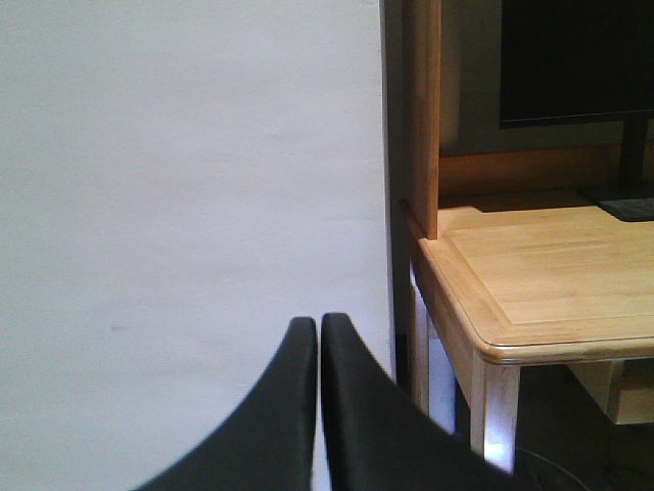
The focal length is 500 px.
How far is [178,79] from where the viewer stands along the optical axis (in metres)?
0.718

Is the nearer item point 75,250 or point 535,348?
point 535,348

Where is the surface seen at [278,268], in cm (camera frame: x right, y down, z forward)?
(-6.2, 7.3, 81.9)

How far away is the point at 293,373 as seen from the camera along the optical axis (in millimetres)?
90

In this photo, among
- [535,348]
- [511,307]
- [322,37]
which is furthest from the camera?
[322,37]

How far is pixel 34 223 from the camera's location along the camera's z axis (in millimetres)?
791

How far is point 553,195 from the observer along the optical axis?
959 millimetres

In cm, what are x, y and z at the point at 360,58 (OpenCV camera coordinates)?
(6.1, -22.9, 70.8)

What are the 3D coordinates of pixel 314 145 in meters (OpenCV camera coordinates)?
(-0.003, -0.115, 0.750)

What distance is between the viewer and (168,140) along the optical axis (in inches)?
29.42

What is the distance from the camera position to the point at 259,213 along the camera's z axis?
30.97 inches

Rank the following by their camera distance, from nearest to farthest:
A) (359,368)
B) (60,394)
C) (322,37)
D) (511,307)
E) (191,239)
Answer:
(359,368)
(511,307)
(322,37)
(191,239)
(60,394)

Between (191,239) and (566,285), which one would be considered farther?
(191,239)

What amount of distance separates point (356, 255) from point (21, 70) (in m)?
0.551

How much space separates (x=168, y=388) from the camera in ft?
2.940

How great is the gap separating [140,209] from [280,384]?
748 mm

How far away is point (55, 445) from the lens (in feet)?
3.086

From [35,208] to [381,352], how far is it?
60.2 centimetres

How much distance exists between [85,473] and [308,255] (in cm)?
61.5

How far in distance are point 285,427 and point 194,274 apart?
77.5 cm

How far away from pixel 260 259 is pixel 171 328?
0.655 ft

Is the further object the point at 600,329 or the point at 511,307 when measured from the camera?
the point at 511,307

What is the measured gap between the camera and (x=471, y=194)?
1009 mm
